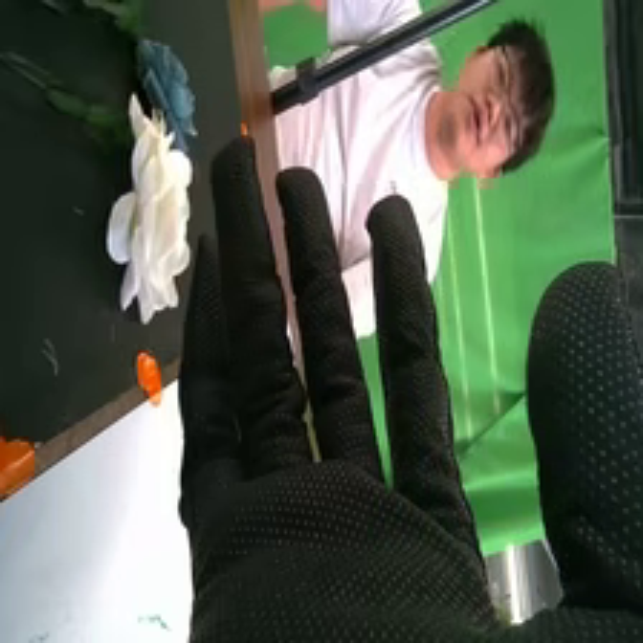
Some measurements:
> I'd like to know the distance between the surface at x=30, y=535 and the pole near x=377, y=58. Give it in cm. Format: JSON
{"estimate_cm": 49.7}
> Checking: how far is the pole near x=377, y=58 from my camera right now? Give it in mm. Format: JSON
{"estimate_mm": 494}
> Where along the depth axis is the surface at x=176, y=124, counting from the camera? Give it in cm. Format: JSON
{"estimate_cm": 22.3}
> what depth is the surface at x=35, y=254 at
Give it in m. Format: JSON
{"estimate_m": 0.146}
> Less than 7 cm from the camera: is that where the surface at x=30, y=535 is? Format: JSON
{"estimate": false}
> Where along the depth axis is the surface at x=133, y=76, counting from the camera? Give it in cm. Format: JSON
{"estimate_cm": 21.5}
